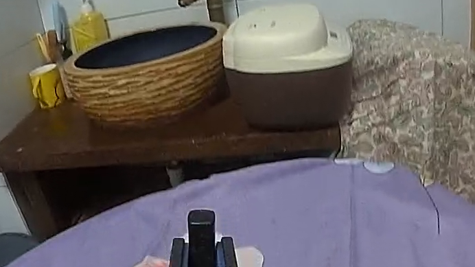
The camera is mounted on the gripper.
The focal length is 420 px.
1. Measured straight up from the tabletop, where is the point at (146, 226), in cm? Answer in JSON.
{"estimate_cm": 0.0}
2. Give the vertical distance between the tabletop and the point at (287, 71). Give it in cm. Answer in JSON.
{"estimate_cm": 10.0}
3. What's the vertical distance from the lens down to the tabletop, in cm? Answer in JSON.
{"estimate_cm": 35.1}
